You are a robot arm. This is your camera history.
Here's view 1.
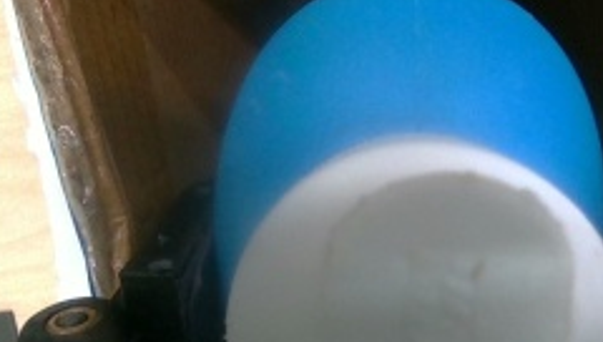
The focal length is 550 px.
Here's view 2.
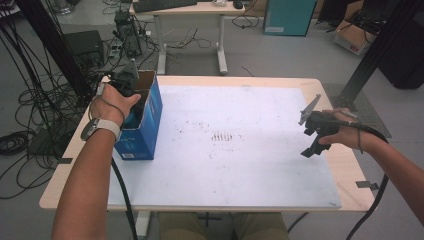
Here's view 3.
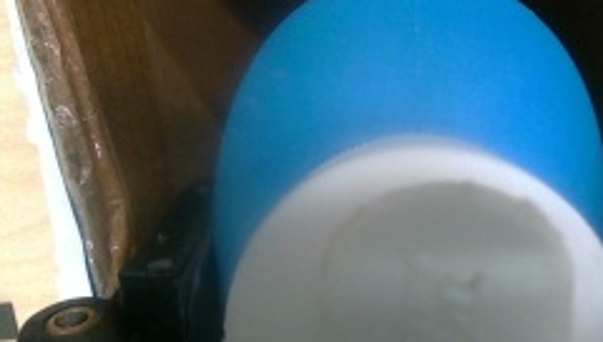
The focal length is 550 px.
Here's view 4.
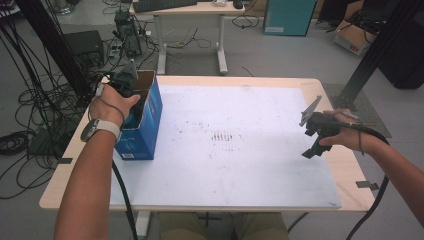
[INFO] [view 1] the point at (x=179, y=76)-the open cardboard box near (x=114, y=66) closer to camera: open cardboard box near (x=114, y=66)
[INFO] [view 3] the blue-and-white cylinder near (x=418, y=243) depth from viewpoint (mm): 58
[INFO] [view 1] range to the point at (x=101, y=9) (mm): 75
